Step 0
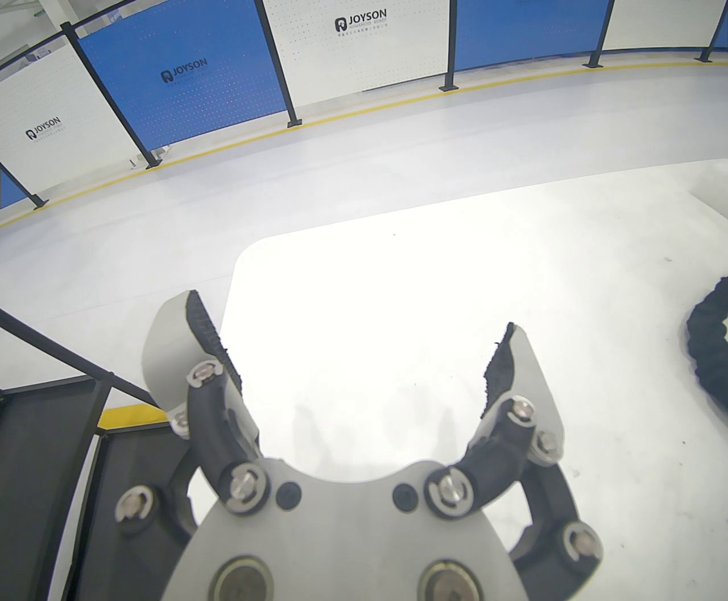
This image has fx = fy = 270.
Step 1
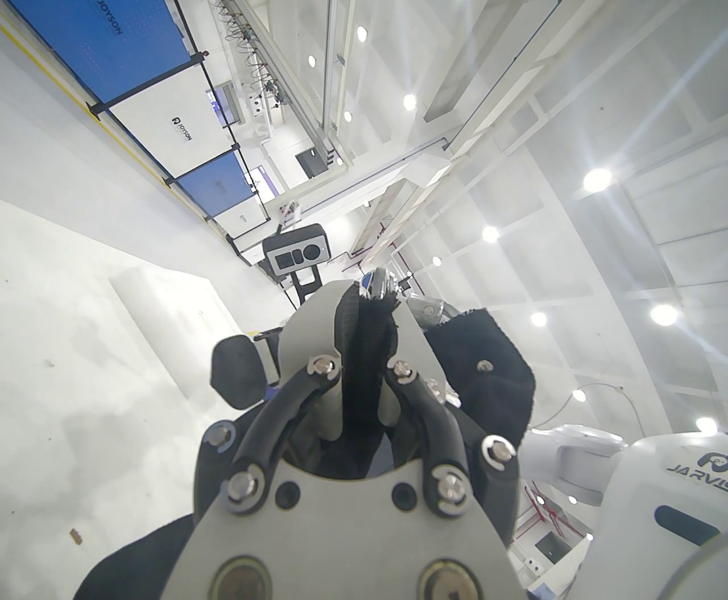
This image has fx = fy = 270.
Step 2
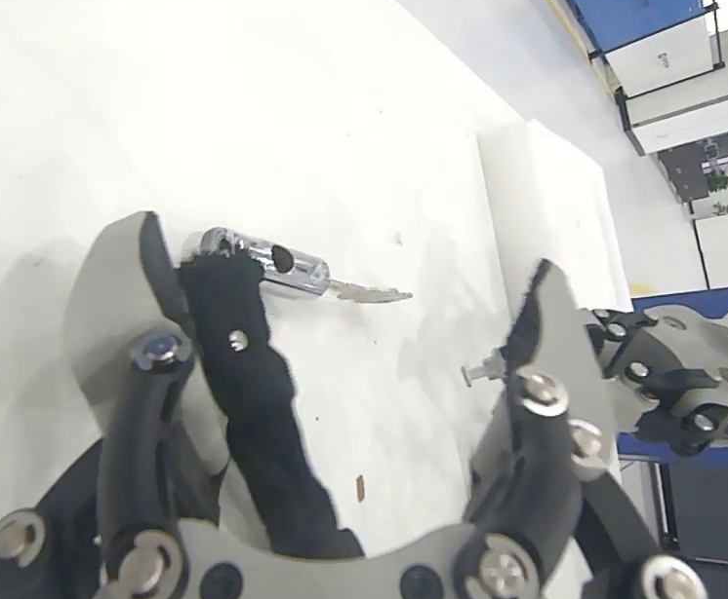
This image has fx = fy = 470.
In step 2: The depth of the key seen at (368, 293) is 0.22 m.
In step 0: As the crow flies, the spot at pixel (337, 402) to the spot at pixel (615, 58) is 4.10 m.
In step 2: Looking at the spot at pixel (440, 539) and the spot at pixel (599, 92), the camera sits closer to the spot at pixel (440, 539).
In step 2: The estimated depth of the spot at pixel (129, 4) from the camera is 0.15 m.
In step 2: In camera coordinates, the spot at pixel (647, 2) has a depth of 3.78 m.
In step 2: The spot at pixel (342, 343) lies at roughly 0.22 m from the camera.
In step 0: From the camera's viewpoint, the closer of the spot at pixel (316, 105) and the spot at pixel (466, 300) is the spot at pixel (466, 300).
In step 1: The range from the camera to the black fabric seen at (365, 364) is 0.12 m.
